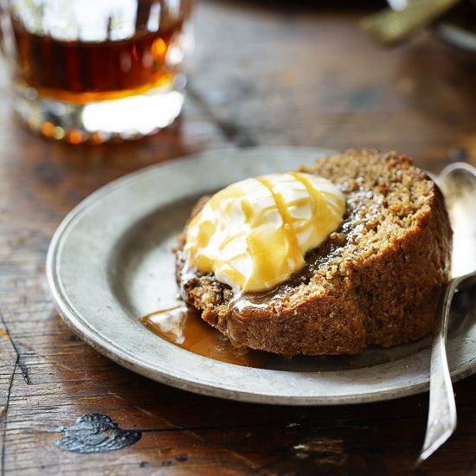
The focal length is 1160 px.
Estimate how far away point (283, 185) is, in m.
0.443
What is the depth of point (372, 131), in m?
0.617
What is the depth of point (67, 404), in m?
0.405
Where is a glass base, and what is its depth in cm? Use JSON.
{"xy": [99, 115], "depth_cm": 58.9}
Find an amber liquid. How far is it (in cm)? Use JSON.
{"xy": [94, 66], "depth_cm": 57.4}
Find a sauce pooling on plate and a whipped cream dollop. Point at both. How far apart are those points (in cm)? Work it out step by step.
Sauce pooling on plate: pixel (201, 337), depth ≈ 42.6 cm
Whipped cream dollop: pixel (263, 228), depth ≈ 42.7 cm
Offset across the image ≈ 4.6 cm
Depth offset = 42.7 - 42.6 = 0.1 cm
Total distance = sqrt(offset across the image^2 + depth offset^2) = sqrt(4.6^2 + 0.1^2) = 4.6 cm
